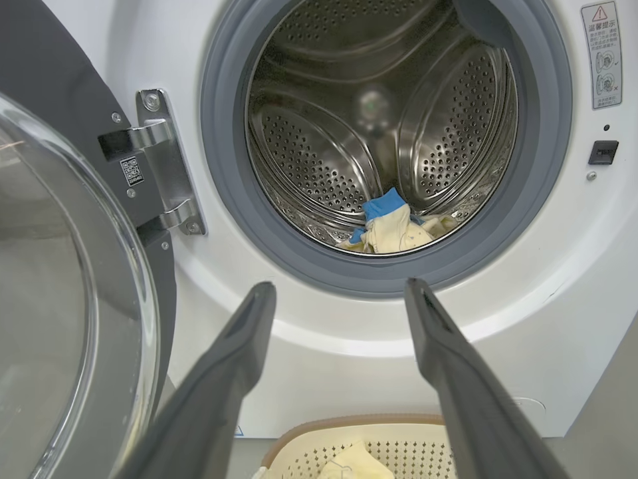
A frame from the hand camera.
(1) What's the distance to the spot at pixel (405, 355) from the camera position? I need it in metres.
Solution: 0.406 m from the camera.
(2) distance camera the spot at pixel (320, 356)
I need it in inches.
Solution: Estimated at 16.6 in.
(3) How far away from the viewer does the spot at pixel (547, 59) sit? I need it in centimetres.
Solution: 23.9 cm or so.
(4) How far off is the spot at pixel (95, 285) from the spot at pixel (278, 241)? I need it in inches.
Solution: The distance is about 6.7 in.
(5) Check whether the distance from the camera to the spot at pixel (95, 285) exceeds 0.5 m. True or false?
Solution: False.
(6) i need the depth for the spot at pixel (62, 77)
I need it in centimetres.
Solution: Around 22.4 cm.
